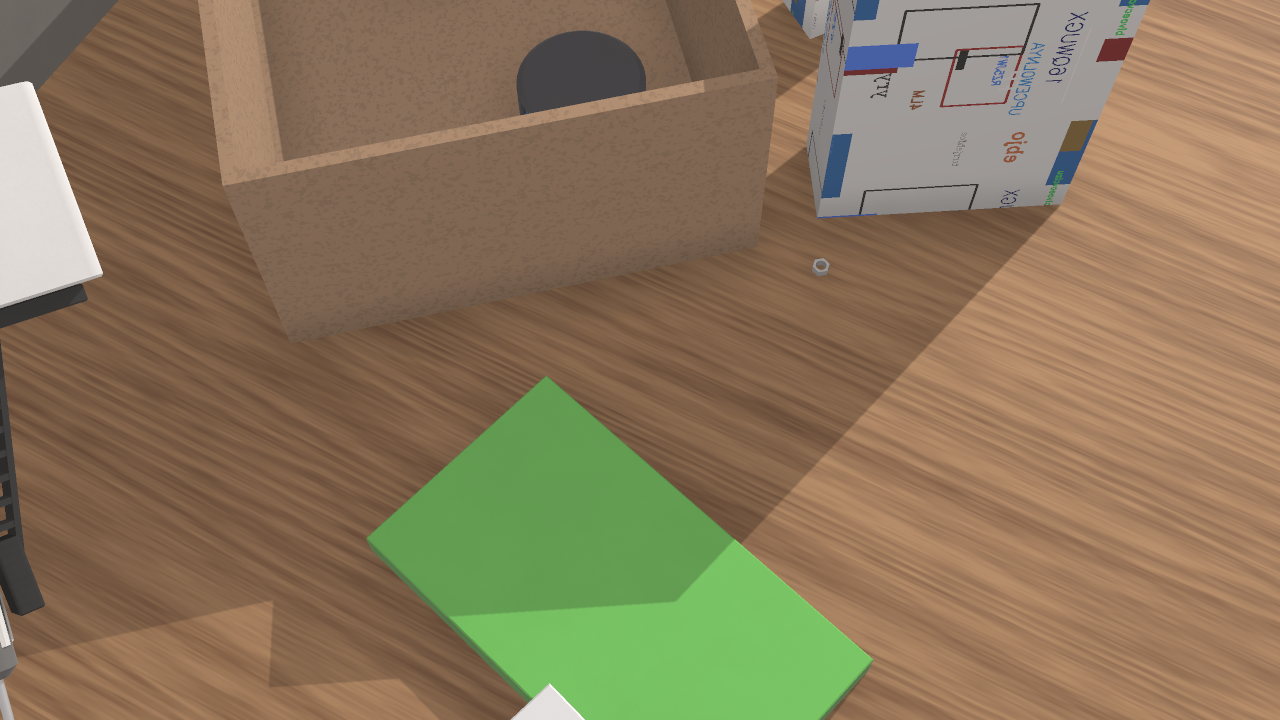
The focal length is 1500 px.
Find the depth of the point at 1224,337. Roughly 92.7 centimetres.
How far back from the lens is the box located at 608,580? Roughly 83.2 centimetres.
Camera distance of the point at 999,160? Roughly 92.5 centimetres.
